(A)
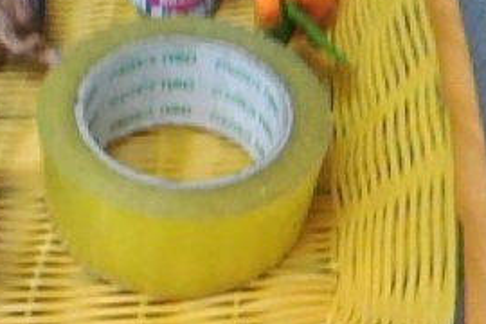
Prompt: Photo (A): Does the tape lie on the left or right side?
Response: left

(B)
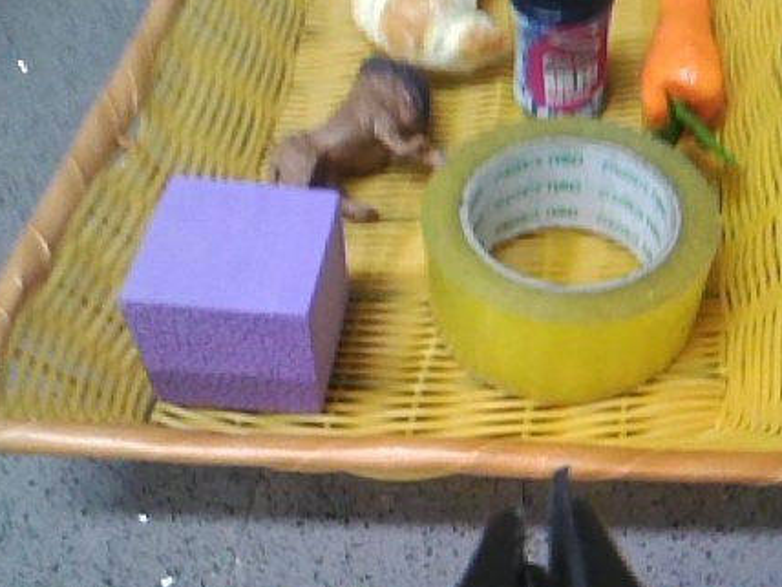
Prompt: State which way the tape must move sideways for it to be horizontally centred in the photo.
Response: left

